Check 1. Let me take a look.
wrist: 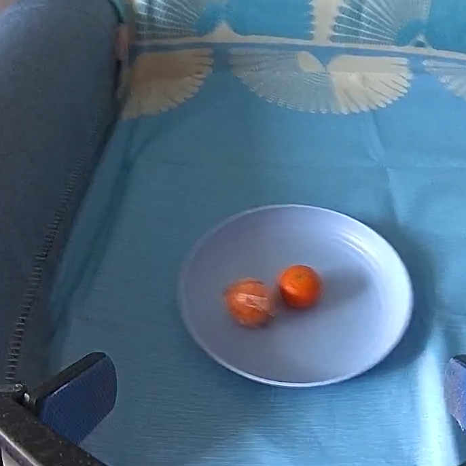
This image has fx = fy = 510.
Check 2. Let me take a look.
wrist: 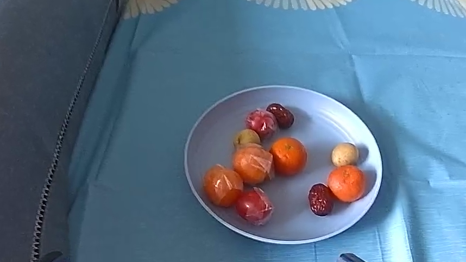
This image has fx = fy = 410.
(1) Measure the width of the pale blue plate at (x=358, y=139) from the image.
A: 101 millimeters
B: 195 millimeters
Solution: B
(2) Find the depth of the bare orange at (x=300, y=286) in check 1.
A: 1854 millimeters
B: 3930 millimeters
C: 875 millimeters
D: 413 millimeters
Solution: D
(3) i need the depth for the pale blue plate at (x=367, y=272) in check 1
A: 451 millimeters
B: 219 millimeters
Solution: A
